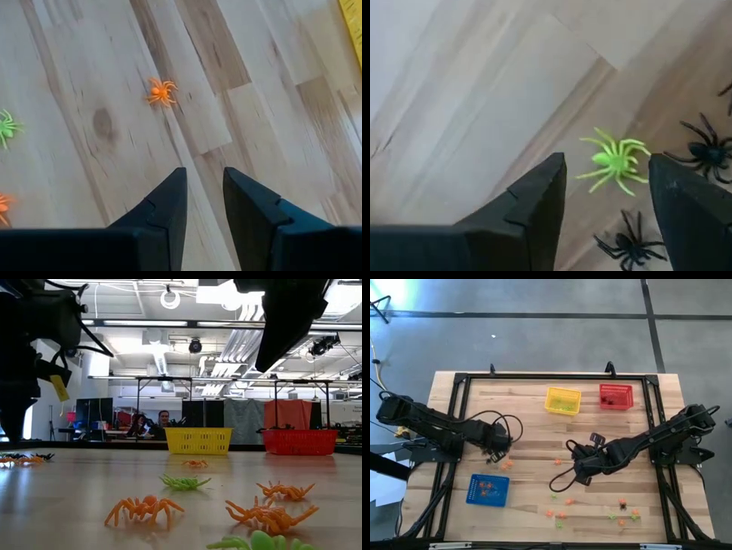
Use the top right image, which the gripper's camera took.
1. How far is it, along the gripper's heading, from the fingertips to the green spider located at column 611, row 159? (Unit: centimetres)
2 centimeters
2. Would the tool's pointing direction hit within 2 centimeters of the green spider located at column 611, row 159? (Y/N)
Y
